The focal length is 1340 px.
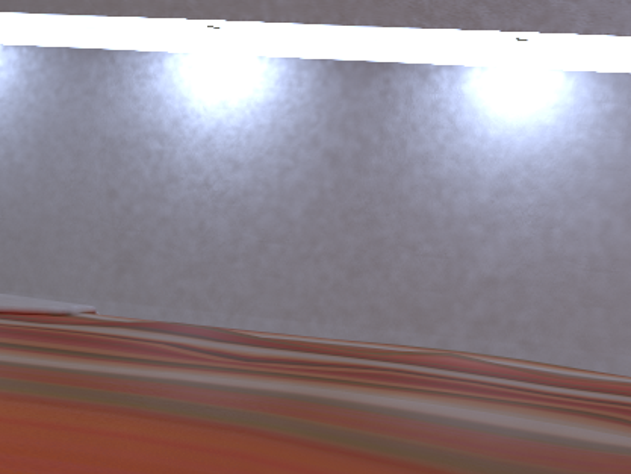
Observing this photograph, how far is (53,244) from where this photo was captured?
4.44 metres

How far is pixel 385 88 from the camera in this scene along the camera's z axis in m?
4.21

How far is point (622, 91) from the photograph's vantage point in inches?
159

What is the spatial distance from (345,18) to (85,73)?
37.7 inches

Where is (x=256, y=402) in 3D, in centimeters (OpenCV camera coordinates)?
(-6, 16, 128)

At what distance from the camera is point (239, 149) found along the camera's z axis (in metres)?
4.31

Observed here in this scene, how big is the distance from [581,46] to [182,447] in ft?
10.2

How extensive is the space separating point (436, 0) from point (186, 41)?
0.87 m

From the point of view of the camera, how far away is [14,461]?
1151mm

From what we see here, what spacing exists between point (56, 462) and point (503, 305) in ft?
10.0

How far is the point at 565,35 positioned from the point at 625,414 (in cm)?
244

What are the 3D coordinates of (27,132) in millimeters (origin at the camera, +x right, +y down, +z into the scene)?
(-967, -351, 4481)

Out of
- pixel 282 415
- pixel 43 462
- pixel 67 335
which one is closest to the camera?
pixel 43 462

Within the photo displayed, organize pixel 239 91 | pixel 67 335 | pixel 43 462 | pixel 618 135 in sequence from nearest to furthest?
pixel 43 462 < pixel 67 335 < pixel 618 135 < pixel 239 91

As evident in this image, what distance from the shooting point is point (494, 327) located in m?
4.09

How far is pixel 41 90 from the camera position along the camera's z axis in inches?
176

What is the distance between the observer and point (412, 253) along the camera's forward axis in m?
4.16

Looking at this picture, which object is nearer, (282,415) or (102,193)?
(282,415)

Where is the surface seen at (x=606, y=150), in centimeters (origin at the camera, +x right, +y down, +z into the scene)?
(86, -25, 405)

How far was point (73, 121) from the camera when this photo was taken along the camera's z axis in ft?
14.6

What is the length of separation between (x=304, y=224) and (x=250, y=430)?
121 inches

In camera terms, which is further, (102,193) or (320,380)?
(102,193)

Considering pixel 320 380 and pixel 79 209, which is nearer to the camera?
pixel 320 380
